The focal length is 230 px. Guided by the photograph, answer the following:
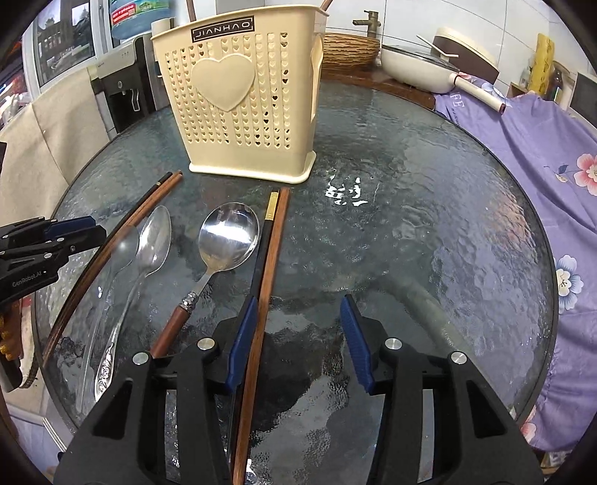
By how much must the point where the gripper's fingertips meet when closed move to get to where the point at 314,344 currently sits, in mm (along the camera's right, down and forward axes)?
(8, 23, -6)

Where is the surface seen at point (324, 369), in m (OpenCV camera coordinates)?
(0.015, 0.072, 0.114)

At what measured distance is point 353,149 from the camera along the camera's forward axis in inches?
10.18

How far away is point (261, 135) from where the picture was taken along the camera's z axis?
0.179 meters

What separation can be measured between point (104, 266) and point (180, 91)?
0.169 m

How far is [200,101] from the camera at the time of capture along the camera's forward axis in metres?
0.160

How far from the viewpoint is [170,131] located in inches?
12.35

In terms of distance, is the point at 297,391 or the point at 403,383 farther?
the point at 297,391

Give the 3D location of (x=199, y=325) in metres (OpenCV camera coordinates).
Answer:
(-0.062, 0.053, 0.128)

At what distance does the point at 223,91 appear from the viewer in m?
0.147

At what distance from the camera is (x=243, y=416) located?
92mm

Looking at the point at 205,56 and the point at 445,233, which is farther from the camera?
the point at 445,233

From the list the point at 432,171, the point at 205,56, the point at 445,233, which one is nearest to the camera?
the point at 205,56

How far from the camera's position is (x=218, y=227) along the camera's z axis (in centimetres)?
14.8

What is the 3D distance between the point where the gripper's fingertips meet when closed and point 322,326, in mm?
20

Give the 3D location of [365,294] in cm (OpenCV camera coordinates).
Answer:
(4.4, 3.5, 14.3)

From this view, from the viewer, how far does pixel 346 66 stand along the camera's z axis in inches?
23.84

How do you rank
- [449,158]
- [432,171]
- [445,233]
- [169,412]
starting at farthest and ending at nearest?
[449,158] > [432,171] > [445,233] > [169,412]

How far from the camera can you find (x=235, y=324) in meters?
0.084

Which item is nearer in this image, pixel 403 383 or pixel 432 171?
pixel 403 383

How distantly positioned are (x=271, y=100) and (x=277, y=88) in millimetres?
11

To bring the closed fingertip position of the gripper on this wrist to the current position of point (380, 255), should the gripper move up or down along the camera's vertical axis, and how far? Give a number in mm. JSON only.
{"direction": "up", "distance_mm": 25}

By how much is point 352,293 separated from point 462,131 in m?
0.460

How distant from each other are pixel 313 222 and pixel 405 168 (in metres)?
0.143

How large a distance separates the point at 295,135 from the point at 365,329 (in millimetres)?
153

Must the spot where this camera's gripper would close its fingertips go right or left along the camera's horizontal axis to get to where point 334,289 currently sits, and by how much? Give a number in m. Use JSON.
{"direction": "right", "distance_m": 0.023}
